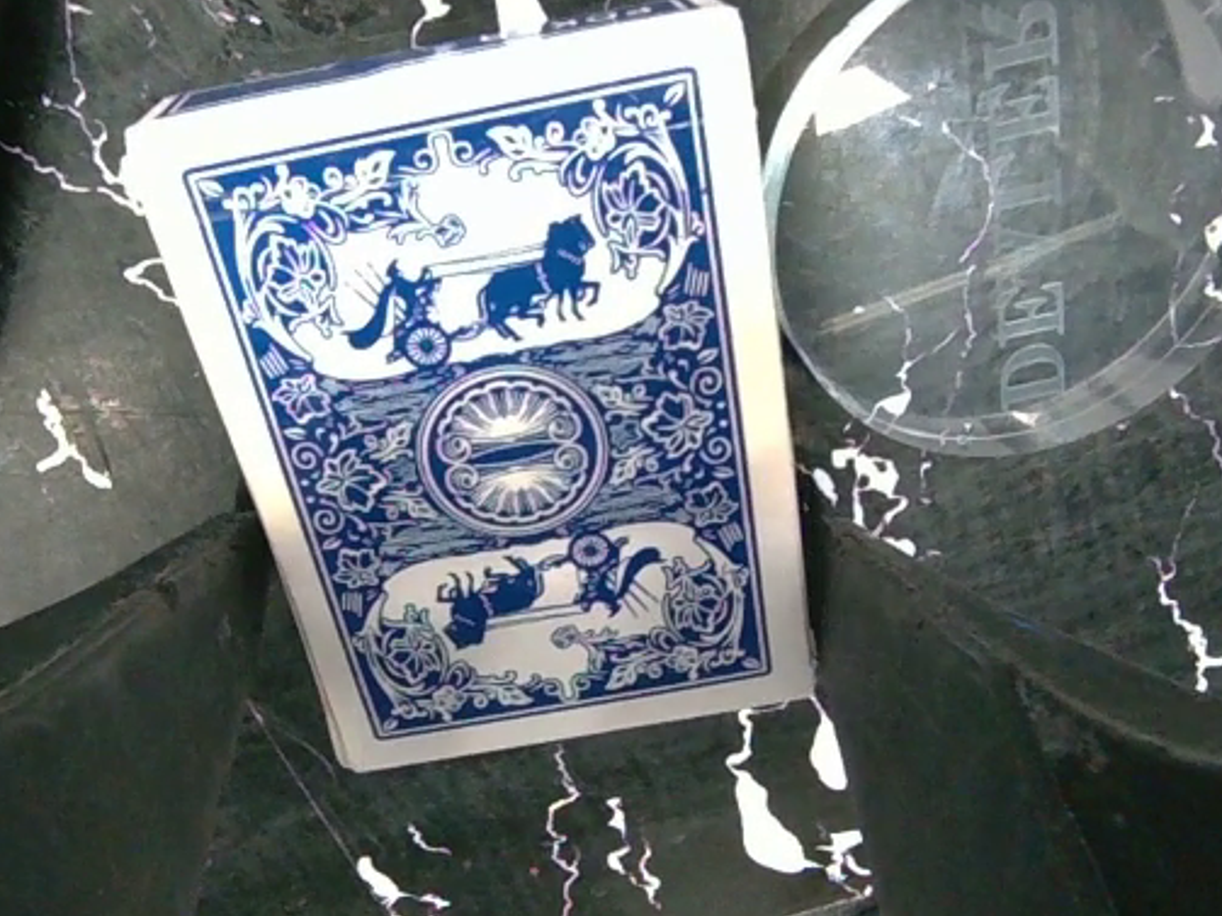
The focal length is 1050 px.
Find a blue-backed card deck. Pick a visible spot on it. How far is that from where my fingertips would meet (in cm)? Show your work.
Where the fingertips would meet: at (532, 541), depth ≈ 14.9 cm
Blue-backed card deck: at (457, 222), depth ≈ 11.3 cm
Ahead = object depth − fingertip depth = 11.3 − 14.9 = -3.6 cm
Right of the fingertips ≈ -0.7 cm
Down from the fingertips ≈ -3.8 cm
Distance = √(ahead² + right² + down²) = √((-3.6)² + (-0.7)² + (-3.8)²) = 5.3 cm
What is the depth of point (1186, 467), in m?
0.151
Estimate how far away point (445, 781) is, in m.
0.172
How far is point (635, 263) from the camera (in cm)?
11.5
